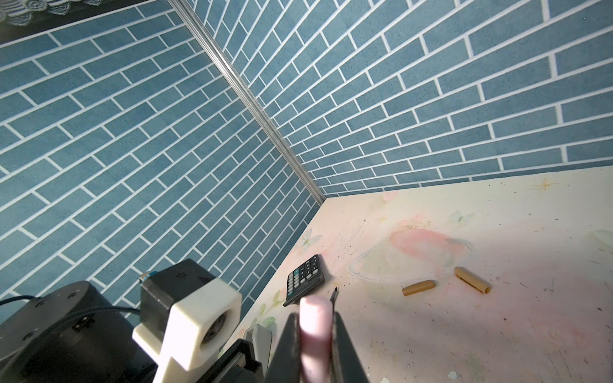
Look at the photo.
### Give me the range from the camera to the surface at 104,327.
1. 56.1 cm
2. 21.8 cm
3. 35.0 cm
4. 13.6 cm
4

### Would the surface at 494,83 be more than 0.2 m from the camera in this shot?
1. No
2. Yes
2

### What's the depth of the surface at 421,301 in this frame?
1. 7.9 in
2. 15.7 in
2

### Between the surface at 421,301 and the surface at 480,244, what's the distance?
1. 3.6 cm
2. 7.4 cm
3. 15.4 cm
3

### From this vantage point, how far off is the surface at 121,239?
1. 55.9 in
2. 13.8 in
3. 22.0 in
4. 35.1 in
3

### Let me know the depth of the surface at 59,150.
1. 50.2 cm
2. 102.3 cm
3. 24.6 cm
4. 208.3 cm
1

